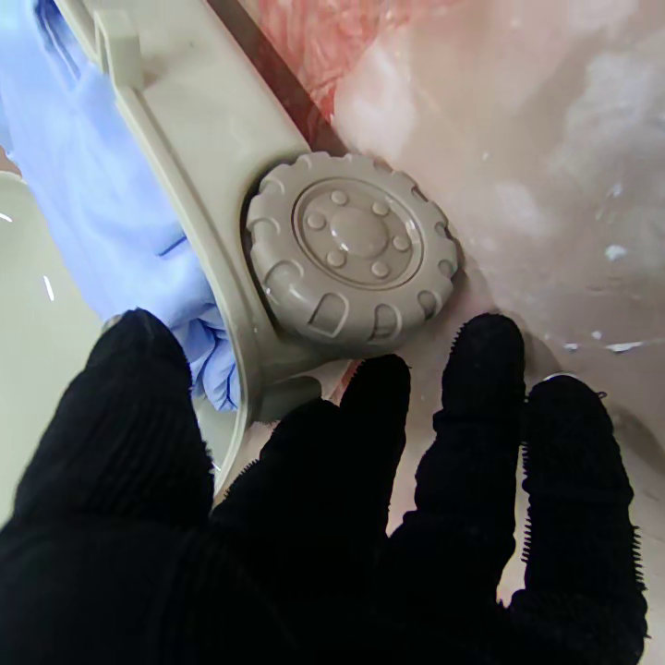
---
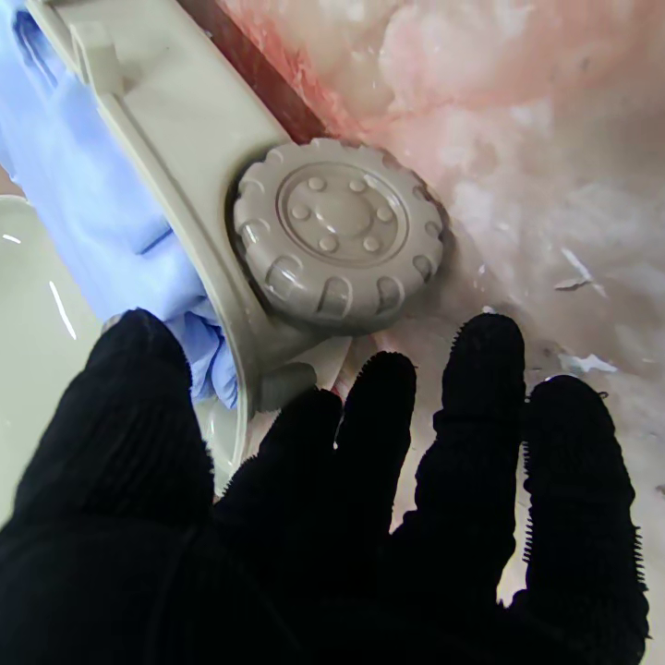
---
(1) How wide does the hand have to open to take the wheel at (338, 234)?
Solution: Approximately 5.1 cm
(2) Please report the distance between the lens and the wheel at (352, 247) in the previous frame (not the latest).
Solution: Approximately 12.5 cm
